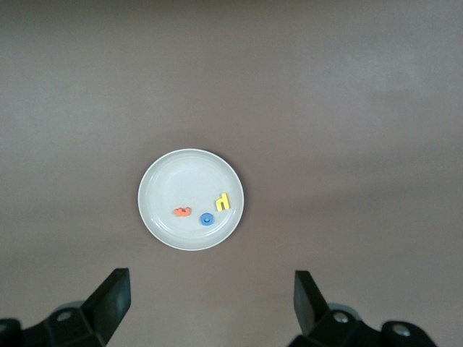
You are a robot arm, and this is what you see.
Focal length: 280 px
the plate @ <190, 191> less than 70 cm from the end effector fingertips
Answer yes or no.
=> Yes
